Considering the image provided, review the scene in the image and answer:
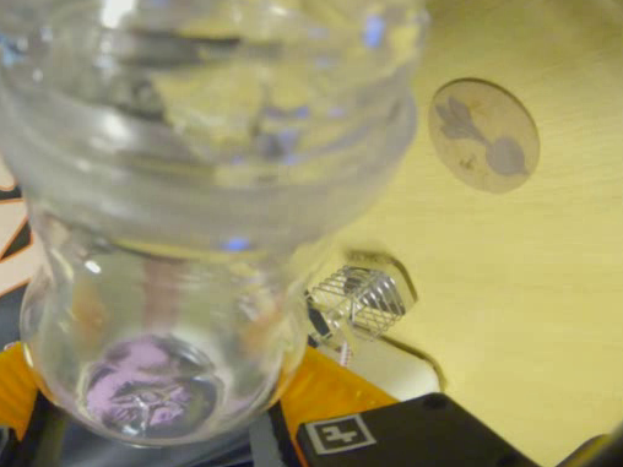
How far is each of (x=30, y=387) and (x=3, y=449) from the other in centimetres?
3.9

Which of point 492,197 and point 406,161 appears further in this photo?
point 406,161

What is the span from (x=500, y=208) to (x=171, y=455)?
0.95 metres

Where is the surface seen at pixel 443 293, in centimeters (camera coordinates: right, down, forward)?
(14.6, 7.6, 41.6)

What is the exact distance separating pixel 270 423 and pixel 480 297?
1.071 ft

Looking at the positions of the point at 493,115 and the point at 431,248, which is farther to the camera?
the point at 431,248

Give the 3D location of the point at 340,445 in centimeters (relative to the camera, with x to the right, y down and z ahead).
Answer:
(1.2, 5.6, 8.2)

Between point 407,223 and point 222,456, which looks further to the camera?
point 222,456

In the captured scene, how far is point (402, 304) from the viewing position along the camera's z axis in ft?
1.37

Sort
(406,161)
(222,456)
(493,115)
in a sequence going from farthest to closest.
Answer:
(222,456) > (406,161) > (493,115)

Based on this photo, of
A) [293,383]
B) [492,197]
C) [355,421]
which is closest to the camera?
[355,421]

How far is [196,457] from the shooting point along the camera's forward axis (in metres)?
0.85

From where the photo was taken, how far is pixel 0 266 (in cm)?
59.7

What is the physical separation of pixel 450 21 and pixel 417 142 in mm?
126

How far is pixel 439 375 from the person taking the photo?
52.8 centimetres

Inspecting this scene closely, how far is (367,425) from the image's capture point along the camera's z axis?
0.291 feet

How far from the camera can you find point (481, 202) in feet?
1.00

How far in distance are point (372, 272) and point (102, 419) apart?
0.35 m

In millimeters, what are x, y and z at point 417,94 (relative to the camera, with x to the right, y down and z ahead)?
(88, -112, 284)

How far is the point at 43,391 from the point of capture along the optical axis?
0.09m

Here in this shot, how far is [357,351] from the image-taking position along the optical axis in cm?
53.6

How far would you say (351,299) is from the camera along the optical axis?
0.43 meters

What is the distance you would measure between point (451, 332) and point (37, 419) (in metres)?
0.44
